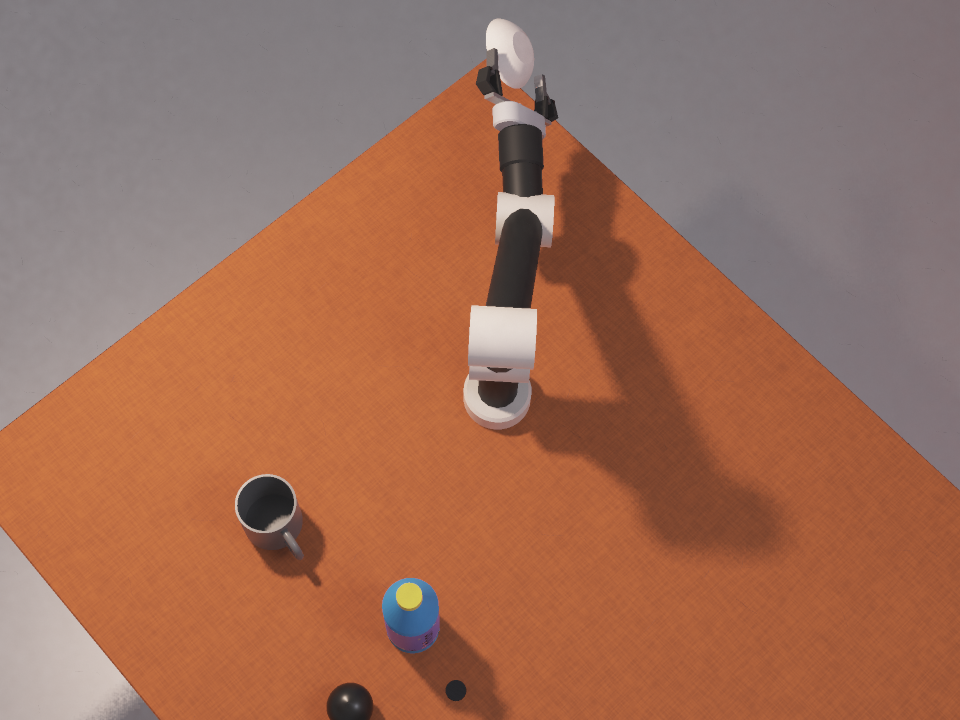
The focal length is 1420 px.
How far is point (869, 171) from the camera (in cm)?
310.7
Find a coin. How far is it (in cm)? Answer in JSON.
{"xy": [456, 690], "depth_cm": 175.1}
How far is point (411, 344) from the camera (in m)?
1.933
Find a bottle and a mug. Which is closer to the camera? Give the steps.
Bottle: at (411, 615), depth ≈ 164.7 cm
Mug: at (270, 513), depth ≈ 183.3 cm
Comparison: 164.7 < 183.3
Closer: bottle
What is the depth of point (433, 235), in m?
1.999
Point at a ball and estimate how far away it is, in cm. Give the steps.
Pixel: (350, 703)
Edges: (327, 701), (372, 701)
Size in the image = 372 − 327 = 45 px
True size ≈ 5.3 cm
Distance from the camera = focal length × true size ÷ size in the image = 1420 × 5.3 ÷ 45 = 167.2 cm
